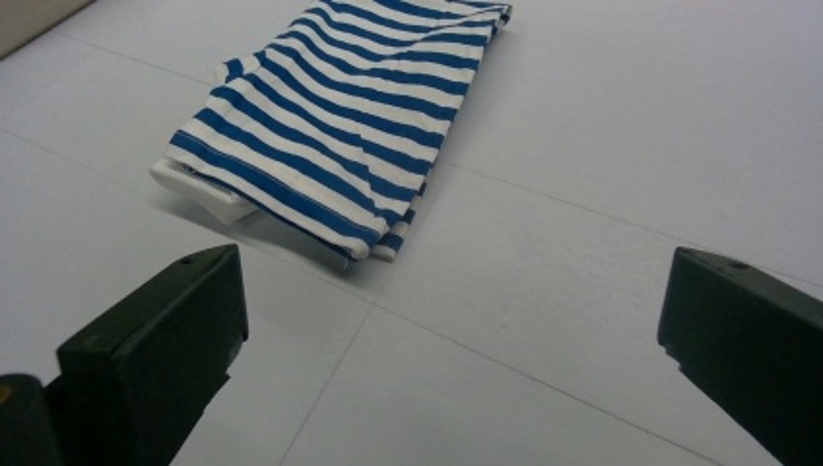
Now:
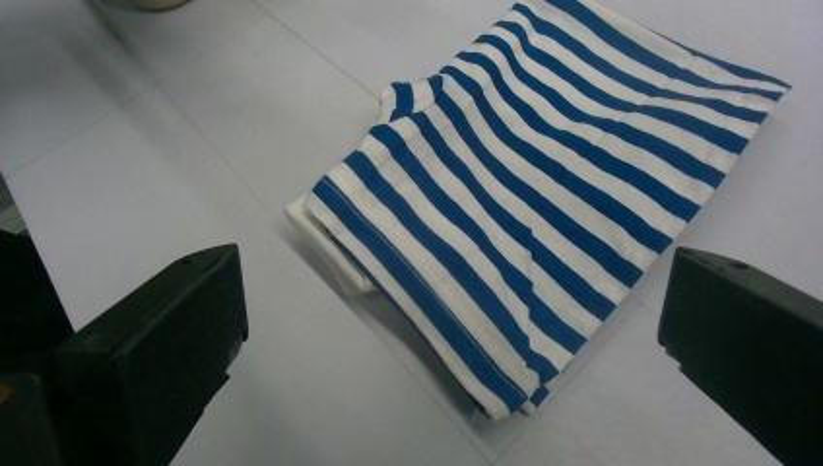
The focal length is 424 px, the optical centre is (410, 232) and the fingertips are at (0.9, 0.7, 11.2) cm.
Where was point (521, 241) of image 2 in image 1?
[353, 144]
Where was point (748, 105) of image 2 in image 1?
[484, 18]
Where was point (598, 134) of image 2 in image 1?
[394, 63]
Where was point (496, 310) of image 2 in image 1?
[343, 187]
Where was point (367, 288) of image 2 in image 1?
[235, 200]
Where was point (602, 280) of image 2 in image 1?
[418, 150]
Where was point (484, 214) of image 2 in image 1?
[320, 133]
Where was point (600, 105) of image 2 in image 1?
[393, 47]
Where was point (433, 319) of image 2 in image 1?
[294, 205]
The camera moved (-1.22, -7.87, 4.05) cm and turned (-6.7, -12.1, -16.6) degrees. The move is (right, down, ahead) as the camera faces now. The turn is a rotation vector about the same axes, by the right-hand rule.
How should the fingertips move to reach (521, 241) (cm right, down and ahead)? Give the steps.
In image 1: (353, 144)
Lens distortion: small
With the camera's turn undone = (353, 144) rotated by (6.7, 12.1, 16.6) degrees = (477, 91)
Shift in y = 91 − 241 = -150 px
Pixels from centre = 91 − 232 = -141 px
Depth = (focal length × move down − pixels from centre × move ahead) / shift = (424 × (-7.87) − (-141) × 4.05) / (-150) = (-3336.88 − (-571.05)) / (-150) = -2765.83 / (-150) = 18.4 cm
Right of the camera = (x − centre x) × depth / focal length = (521 − 410) × 18.4 / 424 = 4.8 cm
Down from the camera = (y − centre y) × depth / focal length = (241 − 232) × 18.4 / 424 = 0.4 cm
From the fingertips = (right, down, depth) − fingertips = (4.8, 0.4, 18.4) − (0.9, 0.7, 11.2) = (3.9, -0.3, 7.2) cm
Between the fingers? no
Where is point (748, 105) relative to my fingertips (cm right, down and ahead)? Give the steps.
In image 1: (484, 18)
Lens distortion: small
With the camera's turn undone = (484, 18) rotated by (6.7, 12.1, 16.6) degrees = (666, -19)
Shift in y = -19 − 105 = -124 px
Pixels from centre = -19 − 232 = -251 px
Depth = (focal length × move down − pixels from centre × move ahead) / shift = (424 × (-7.87) − (-251) × 4.05) / (-124) = (-3336.88 − (-1016.55)) / (-124) = -2320.33 / (-124) = 18.7 cm
Right of the camera ≈ 15.1 cm
Down from the camera ≈ -5.7 cm
From the fingertips = (right, down, depth) − fingertips = (15.1, -5.7, 18.7) − (0.9, 0.7, 11.2) = (14.2, -6.4, 7.5) cm
Between the fingers? no
